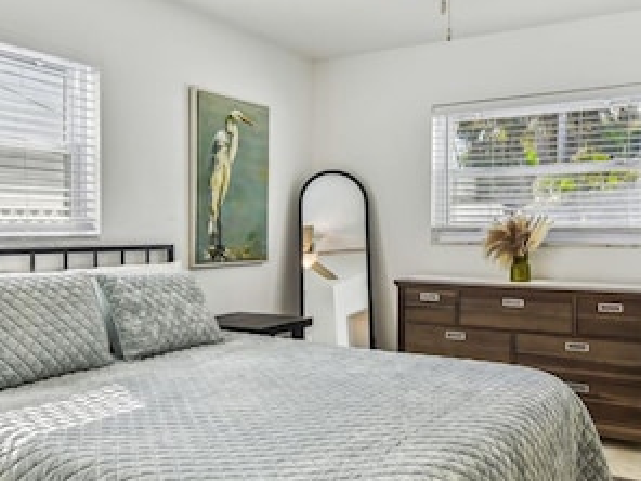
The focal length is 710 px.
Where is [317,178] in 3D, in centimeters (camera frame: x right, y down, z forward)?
(-4, -44, 510)

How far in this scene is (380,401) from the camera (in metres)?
2.19

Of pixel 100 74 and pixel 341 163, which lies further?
pixel 341 163

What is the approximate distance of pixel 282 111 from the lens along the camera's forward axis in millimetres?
4857

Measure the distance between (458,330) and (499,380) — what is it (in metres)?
1.77

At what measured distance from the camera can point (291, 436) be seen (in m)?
1.81

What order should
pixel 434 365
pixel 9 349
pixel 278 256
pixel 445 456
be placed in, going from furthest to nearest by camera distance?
pixel 278 256, pixel 434 365, pixel 9 349, pixel 445 456

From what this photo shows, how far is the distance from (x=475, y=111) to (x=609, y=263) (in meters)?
1.24

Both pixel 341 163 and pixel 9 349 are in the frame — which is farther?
pixel 341 163

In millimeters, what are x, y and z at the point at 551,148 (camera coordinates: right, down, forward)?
(1387, -564, 4520)

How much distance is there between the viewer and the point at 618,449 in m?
3.92

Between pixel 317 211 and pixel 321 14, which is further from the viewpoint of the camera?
pixel 317 211

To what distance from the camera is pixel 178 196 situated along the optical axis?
12.7ft

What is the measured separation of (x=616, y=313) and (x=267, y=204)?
6.99 ft

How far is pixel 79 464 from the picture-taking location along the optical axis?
1577 millimetres

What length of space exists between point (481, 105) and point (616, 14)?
0.89 meters

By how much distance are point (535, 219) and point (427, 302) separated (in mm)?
804

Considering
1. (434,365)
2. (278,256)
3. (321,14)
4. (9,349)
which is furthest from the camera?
(278,256)

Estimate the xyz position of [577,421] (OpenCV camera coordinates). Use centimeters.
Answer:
(87, 62, 257)

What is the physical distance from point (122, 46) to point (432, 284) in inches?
87.9

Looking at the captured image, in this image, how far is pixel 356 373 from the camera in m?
2.58

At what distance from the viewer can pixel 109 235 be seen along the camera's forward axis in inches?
135

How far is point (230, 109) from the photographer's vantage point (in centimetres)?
428
